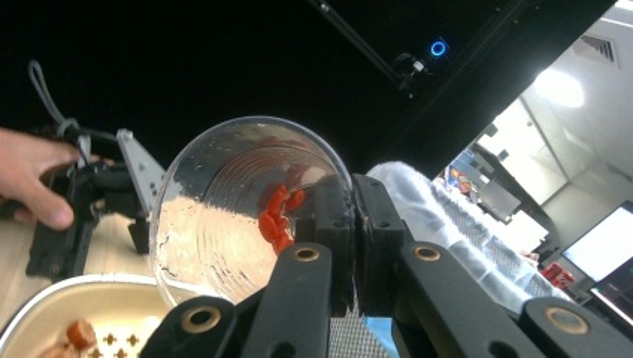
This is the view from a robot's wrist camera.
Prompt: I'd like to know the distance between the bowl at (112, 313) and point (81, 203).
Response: 12.3 cm.

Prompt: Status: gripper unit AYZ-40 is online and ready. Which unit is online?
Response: AYZ-40

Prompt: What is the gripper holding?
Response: a clear round bowl

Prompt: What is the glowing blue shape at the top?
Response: a small ring-shaped light

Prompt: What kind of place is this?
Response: It looks like an indoor office or lab, with a light wooden surface in view.

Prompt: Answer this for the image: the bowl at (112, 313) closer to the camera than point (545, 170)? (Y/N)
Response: Y.

